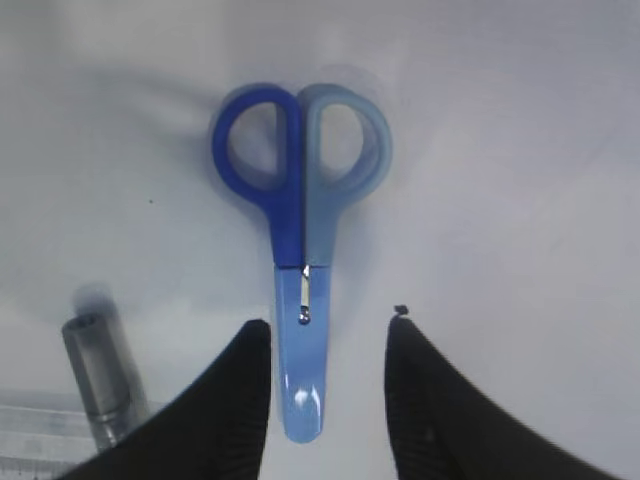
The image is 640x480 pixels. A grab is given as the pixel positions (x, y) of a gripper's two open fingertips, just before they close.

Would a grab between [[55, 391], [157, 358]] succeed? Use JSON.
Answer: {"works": true}

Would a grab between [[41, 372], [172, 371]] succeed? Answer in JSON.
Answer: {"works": true}

